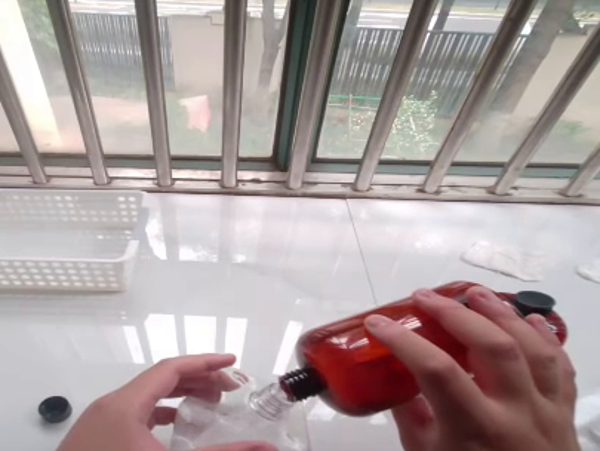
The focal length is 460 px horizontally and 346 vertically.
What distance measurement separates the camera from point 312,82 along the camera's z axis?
59.7cm

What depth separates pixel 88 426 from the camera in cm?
23.4

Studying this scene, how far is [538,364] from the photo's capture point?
26.0 cm

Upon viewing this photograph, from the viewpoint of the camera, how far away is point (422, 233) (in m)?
0.774

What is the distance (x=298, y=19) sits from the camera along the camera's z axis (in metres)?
0.606

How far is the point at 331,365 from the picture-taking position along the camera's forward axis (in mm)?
266

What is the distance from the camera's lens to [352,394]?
265 mm

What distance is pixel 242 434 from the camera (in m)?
0.283
